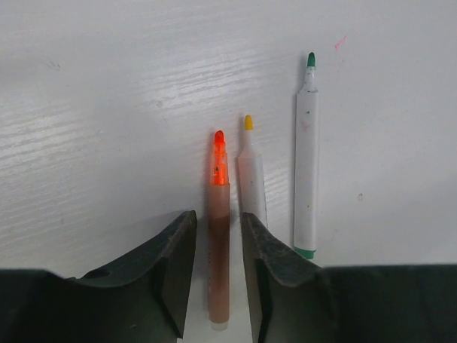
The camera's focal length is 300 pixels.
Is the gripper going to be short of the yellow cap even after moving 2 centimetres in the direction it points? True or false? True
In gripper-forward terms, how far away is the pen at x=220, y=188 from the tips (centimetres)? 0.8 centimetres
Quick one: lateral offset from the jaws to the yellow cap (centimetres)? Right by 1.5 centimetres
